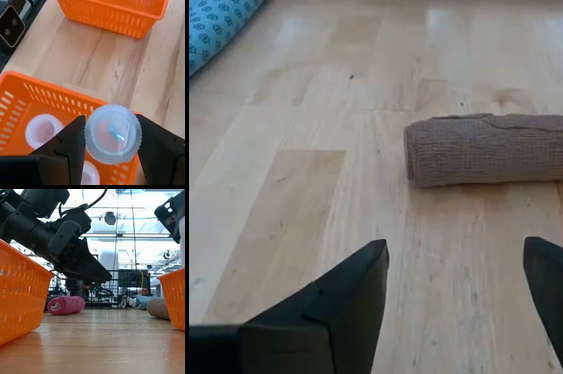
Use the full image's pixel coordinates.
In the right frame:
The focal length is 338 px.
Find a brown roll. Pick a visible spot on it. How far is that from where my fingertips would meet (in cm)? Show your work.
Where the fingertips would meet: at (456, 249), depth ≈ 11.0 cm
Brown roll: at (494, 147), depth ≈ 19.4 cm
Forward = object depth − fingertip depth = 19.4 − 11.0 = 8.4 cm
Right of the fingertips ≈ 3.0 cm
Down from the fingertips ≈ -4.4 cm
Distance = √(forward² + right² + down²) = √(8.4² + 3.0² + (-4.4)²) = 9.9 cm
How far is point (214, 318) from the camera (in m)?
0.17
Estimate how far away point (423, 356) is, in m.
0.15
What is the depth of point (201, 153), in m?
0.24
